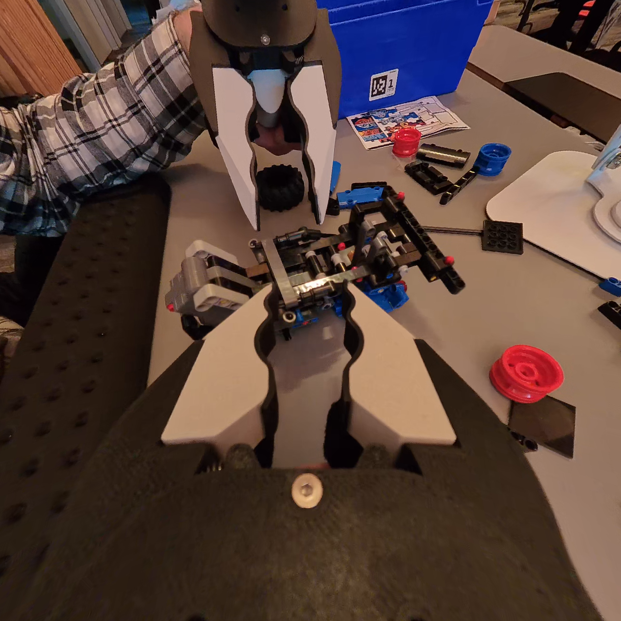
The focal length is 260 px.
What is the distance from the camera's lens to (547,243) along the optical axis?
23.1 centimetres

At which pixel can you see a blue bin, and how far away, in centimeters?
(403, 50), 34.2 centimeters

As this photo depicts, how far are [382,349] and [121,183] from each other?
0.371 meters

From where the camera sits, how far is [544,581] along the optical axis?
4.2 cm

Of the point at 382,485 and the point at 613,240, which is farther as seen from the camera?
the point at 613,240

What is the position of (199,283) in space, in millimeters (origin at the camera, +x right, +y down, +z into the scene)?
(-59, -15, 140)

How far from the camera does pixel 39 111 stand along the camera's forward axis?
26.4cm

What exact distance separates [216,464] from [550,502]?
0.185m

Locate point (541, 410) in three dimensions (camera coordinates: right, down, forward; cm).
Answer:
(14.4, 6.2, 16.2)

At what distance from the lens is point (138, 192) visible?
0.300m

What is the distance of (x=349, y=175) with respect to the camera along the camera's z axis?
31.7 cm

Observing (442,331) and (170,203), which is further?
(170,203)

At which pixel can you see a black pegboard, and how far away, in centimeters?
(84, 302), 21.7 centimeters

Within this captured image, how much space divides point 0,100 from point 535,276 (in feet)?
2.375

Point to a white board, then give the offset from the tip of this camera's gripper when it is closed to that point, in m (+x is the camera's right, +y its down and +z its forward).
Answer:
(554, 218), offset (0.230, -0.072, 0.093)

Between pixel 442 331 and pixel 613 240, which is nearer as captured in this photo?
pixel 442 331

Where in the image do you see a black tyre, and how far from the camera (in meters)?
(280,188), 0.274 meters

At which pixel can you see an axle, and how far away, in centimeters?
(454,230), 24.9 centimeters

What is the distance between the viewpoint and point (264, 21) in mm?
166

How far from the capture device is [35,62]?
17.08 inches

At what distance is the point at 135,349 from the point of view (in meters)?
0.200

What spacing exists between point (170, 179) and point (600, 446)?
1.568ft

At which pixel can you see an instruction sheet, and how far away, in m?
[420,117], 0.375 m
